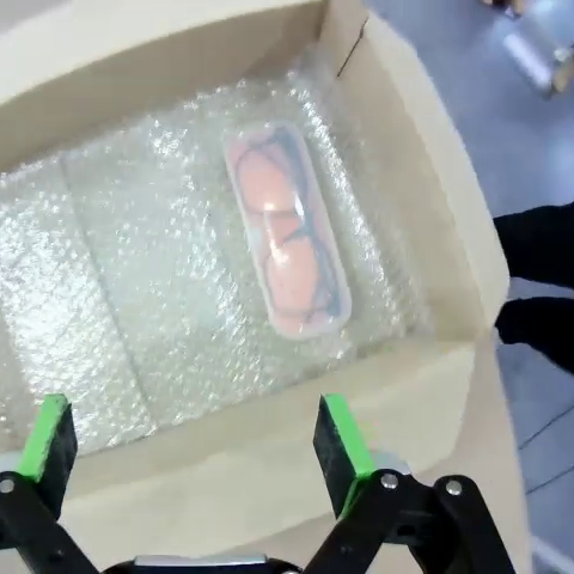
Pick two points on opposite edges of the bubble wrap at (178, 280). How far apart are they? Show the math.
Actual span: about 23.5 cm
Endpoints: (122, 123), (223, 406)
Span in pixels = sqrt((223 - 122)^2 + (406 - 123)^2) = 300 px
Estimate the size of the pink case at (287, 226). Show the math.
Actual span: about 15.7 cm
Endpoints: (260, 129), (317, 334)
Span in pixels = sqrt((317 - 260)^2 + (334 - 129)^2) = 213 px
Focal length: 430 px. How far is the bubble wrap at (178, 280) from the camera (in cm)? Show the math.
Distance = focal length * actual span / span in pixels = 430 * 23.5 / 300 = 33.7 cm
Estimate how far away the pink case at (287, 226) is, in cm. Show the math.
Distance = focal length * actual span / span in pixels = 430 * 15.7 / 213 = 31.7 cm
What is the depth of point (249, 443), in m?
0.235
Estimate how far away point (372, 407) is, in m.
0.231
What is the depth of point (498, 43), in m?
1.229
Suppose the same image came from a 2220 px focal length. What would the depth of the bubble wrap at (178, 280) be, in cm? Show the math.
Distance = focal length * actual span / span in pixels = 2220 * 23.5 / 300 = 173.9 cm
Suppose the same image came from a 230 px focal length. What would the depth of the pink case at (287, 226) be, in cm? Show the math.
Distance = focal length * actual span / span in pixels = 230 * 15.7 / 213 = 17.0 cm
